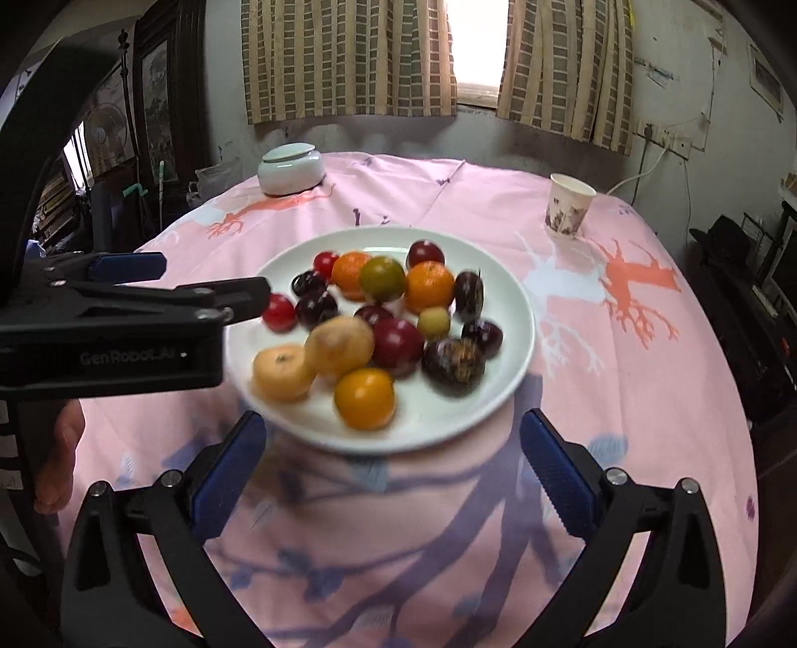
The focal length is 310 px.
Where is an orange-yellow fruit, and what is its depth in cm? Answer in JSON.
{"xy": [365, 398], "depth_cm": 17.5}
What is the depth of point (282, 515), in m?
0.153
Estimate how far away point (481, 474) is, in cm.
17.3
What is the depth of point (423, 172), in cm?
57.2
